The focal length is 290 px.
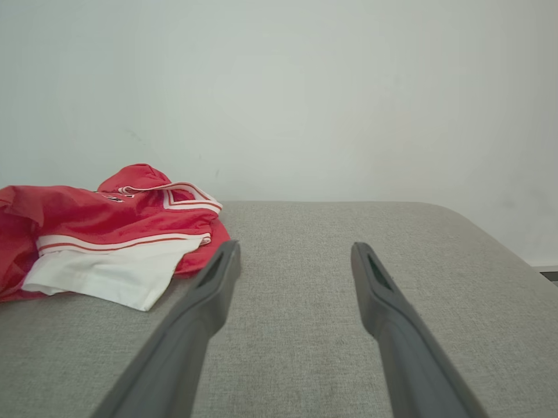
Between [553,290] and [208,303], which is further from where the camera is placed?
[553,290]

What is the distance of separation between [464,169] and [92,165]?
848 millimetres

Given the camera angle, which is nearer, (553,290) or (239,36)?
(553,290)

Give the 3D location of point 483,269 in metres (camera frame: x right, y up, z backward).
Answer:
(0.239, -0.070, -0.307)

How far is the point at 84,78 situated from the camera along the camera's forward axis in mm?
588

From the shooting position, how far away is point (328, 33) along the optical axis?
552mm

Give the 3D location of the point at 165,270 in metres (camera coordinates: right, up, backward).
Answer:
(-0.101, -0.055, -0.256)

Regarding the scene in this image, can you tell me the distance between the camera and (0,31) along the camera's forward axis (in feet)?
1.830

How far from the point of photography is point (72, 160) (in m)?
0.650

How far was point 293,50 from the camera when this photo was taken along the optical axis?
565 mm

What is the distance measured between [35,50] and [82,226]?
0.489m

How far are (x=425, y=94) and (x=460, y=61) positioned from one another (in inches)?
3.48

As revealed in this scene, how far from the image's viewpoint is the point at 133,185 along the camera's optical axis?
0.426m

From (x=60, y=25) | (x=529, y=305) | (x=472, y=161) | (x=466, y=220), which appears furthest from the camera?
(x=472, y=161)

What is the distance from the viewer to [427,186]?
2.183 ft

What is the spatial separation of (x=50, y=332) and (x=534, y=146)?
91.1 centimetres

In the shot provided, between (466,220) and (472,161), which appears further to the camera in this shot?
(472,161)

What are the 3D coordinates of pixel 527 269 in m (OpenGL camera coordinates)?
(0.308, -0.074, -0.319)

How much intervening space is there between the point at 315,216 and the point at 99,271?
0.890 feet

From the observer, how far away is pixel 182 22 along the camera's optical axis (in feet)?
1.807

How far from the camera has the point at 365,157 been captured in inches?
25.19

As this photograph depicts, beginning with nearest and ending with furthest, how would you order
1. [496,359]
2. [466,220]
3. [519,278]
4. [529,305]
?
[496,359], [529,305], [519,278], [466,220]

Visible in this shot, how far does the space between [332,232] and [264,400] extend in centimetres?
23.0
